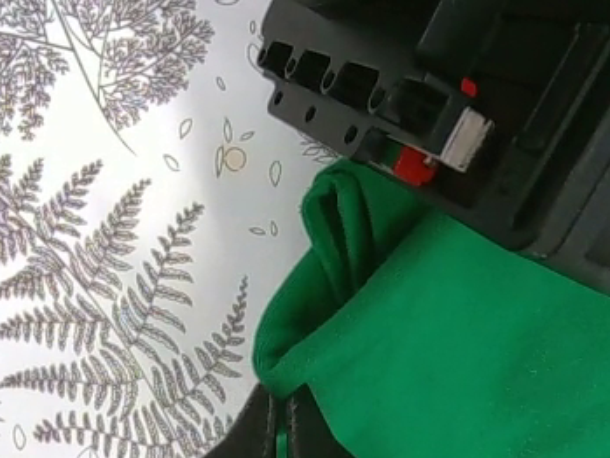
How much distance separates the camera from pixel x=264, y=60? Use a full sentence.

In camera coordinates, pixel x=264, y=60 has a depth of 16.3 centimetres.

How much distance separates the camera from pixel x=212, y=341? Use a full sentence.

In camera coordinates, pixel x=212, y=341 has a depth of 23.3 centimetres.

How much distance separates the camera from pixel x=399, y=65? Use a full sentence.

In camera coordinates, pixel x=399, y=65 has a depth of 11.1 centimetres.

